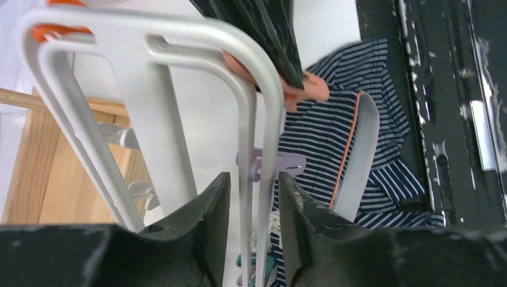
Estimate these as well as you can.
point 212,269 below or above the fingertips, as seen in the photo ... below
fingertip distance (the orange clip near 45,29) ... 0.117 m
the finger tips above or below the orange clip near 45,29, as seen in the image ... below
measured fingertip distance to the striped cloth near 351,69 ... 0.211 m
